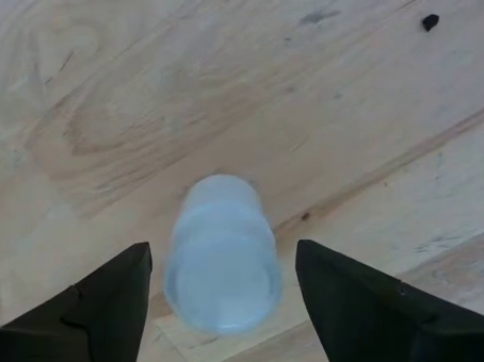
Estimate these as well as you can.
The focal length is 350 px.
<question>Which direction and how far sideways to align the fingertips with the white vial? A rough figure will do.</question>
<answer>Left 2mm</answer>
